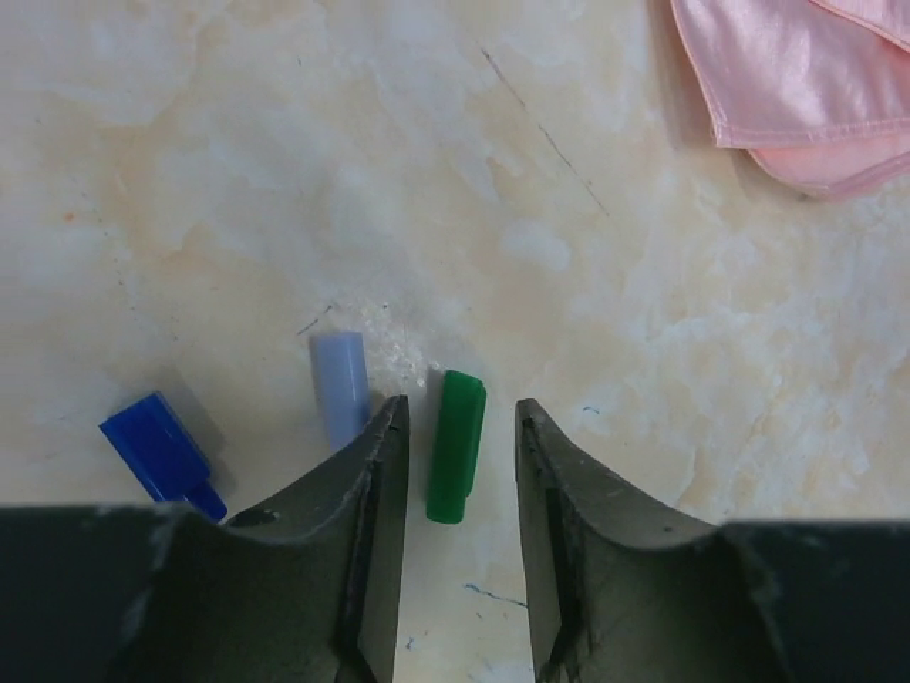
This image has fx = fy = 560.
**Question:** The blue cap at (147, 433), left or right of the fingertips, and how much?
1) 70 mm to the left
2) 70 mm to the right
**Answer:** 1)

